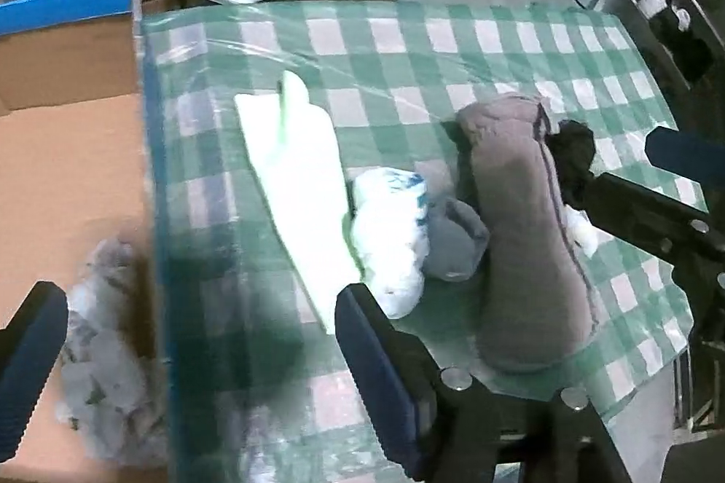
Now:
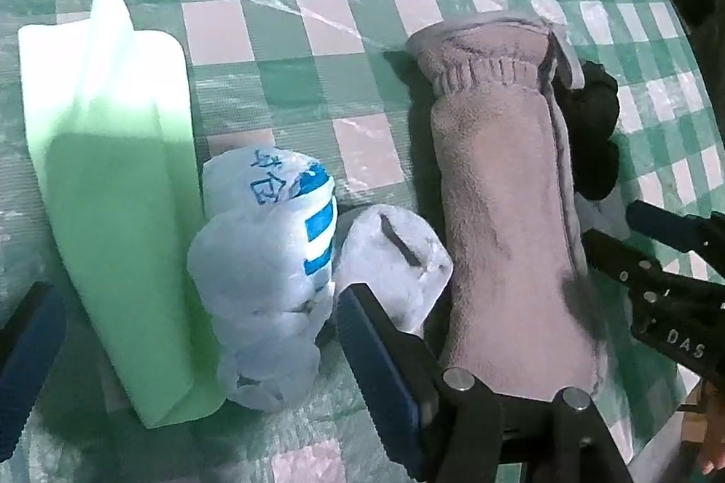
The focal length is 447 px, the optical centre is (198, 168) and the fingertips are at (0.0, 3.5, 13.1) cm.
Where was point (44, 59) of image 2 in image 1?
[254, 115]
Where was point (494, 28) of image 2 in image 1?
[505, 102]
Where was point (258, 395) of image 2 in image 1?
[393, 304]
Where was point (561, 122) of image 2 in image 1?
[549, 157]
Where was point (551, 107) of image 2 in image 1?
[542, 148]
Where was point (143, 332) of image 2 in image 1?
[326, 273]
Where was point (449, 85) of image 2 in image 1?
[480, 138]
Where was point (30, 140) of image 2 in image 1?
[252, 162]
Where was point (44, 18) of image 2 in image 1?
[247, 90]
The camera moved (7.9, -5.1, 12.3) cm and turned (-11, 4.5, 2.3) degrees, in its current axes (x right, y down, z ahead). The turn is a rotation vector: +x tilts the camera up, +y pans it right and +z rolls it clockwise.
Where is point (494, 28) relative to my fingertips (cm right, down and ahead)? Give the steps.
In image 1: (505, 102)
Lens distortion: too large to triangulate
Depth ≈ 15.5 cm
Right of the camera ≈ 12.8 cm
Down from the camera ≈ -6.1 cm
From the fingertips = (right, down, depth) - fingertips = (12.8, -6.1, 15.5) - (0.0, 3.5, 13.1) = (12.8, -9.6, 2.4) cm
Would closing now pinch that exact spot? no
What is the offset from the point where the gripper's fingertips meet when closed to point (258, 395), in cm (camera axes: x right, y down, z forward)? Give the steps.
In image 1: (393, 304)
Lens distortion: large, but it has little effect on this depth
Corrected for the turn = (393, 304) rotated by (11, -4.5, -2.3) degrees = (350, 205)
Parallax in y = 205 - 395 = -190 px
Pixels from centre = 205 - 168 = 37 px
Depth = (focal length * move down - pixels from centre * move ahead) / parallax = (447 * (-5.1) - 37 * 12.3) / (-190) = (-2279.7 - 455.1) / (-190) = -2734.8 / (-190) = 14.4 cm
Right of the camera ≈ 2.1 cm
Down from the camera ≈ 8.1 cm
From the fingertips = (right, down, depth) - fingertips = (2.1, 8.1, 14.4) - (0.0, 3.5, 13.1) = (2.1, 4.6, 1.3) cm
Would closing now pinch that exact spot? no
